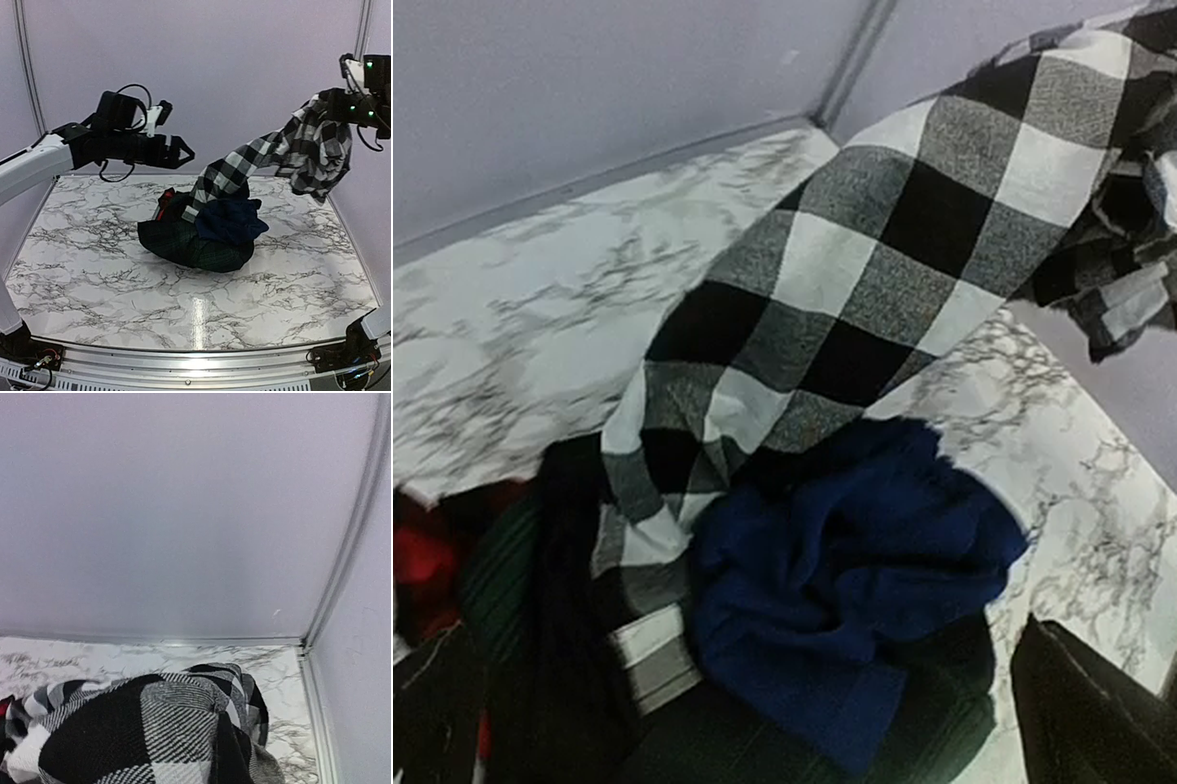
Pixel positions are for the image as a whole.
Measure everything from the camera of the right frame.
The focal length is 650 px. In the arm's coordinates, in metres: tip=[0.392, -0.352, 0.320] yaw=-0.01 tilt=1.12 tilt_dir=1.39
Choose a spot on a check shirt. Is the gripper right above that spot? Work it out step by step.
Check shirt: at (883, 256)
Where the gripper would land: (582, 731)
Offset right in the picture ≈ 0.061 m
Offset up in the picture ≈ 0.139 m
Picture right, in the arm's axes = (cos(yaw), sin(yaw)) = (cos(-0.01), sin(-0.01)) = (1.000, -0.010)
Picture up, in the arm's axes = (-sin(yaw), cos(yaw)) = (0.010, 1.000)
Move = offset right × picture right + offset up × picture up = 0.061 × (1.000, -0.010) + 0.139 × (0.010, 1.000) = (0.062, 0.138) m
Goal = tip + move = (0.392, -0.352) + (0.062, 0.138) = (0.454, -0.214) m
Distance to move = √(0.062² + 0.138²) = 0.151 m
Lined up (within 0.02 m)? 0.151 ≥ 0.02, so no
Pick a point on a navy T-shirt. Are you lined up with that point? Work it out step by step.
Navy T-shirt: at (855, 573)
Where the gripper would land: (582, 731)
Offset right in the picture ≈ 0.128 m
Offset up in the picture ≈ 0.084 m
Picture right, in the arm's axes = (cos(yaw), sin(yaw)) = (cos(-0.01), sin(-0.01)) = (1.000, -0.010)
Picture up, in the arm's axes = (-sin(yaw), cos(yaw)) = (0.010, 1.000)
Move = offset right × picture right + offset up × picture up = 0.128 × (1.000, -0.010) + 0.084 × (0.010, 1.000) = (0.129, 0.083) m
Goal = tip + move = (0.392, -0.352) + (0.129, 0.083) = (0.521, -0.269) m
Distance to move = √(0.129² + 0.083²) = 0.153 m
Lined up (within 0.02 m)? 0.153 ≥ 0.02, so no
